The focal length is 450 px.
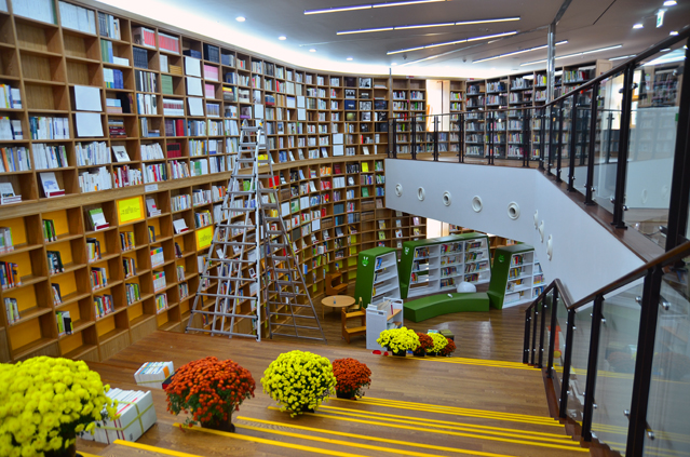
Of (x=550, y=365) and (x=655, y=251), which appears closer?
(x=655, y=251)

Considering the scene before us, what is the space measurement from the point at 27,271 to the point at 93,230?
768mm

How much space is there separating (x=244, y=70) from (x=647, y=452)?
7742mm

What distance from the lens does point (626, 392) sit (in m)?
2.08

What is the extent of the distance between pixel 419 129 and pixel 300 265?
4.30m

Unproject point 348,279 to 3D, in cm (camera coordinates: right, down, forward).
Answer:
(9, 138, 1228)

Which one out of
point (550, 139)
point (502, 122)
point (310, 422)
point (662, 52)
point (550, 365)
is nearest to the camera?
point (662, 52)

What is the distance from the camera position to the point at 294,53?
1038 cm

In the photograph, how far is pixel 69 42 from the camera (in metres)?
4.95

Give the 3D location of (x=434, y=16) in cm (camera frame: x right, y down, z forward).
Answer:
(150, -353, 757)

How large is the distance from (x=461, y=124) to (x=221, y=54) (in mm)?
4620

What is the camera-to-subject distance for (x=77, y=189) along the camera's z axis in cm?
488

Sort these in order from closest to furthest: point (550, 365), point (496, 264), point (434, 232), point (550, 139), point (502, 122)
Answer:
point (550, 365)
point (550, 139)
point (502, 122)
point (496, 264)
point (434, 232)

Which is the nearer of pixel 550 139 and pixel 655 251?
pixel 655 251

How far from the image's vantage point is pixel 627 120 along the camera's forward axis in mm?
2711

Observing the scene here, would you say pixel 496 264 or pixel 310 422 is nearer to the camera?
pixel 310 422

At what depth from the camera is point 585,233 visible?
3.51 meters

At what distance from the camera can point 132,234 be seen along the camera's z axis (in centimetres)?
577

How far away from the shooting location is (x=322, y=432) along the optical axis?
2.88 metres

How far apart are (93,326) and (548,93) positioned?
803 centimetres

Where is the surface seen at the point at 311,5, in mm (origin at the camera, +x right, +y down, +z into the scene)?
(-495, -3287, 6695)

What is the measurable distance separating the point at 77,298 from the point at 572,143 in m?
5.32

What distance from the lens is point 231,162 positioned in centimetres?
765
